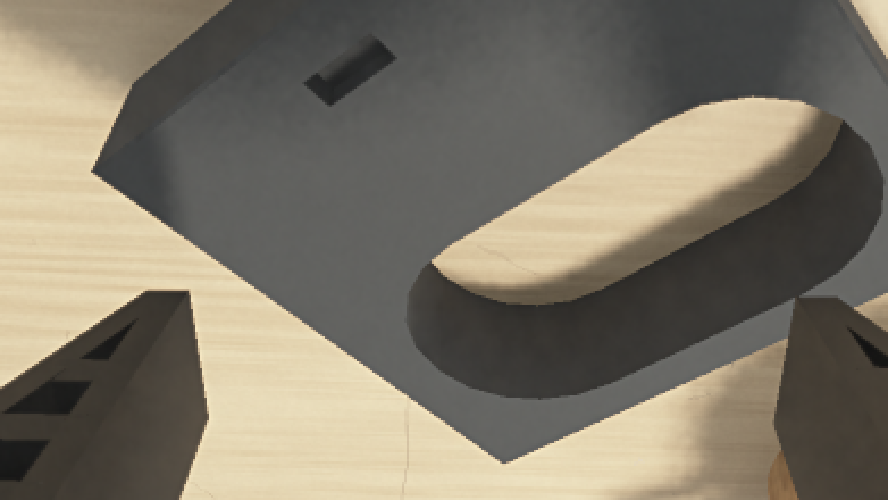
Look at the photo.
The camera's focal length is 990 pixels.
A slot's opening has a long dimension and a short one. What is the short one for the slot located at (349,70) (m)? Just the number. 0.004
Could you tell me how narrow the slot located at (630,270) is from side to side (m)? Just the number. 0.037
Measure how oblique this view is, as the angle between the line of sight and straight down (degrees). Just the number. 45
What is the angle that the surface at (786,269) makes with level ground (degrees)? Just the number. 90
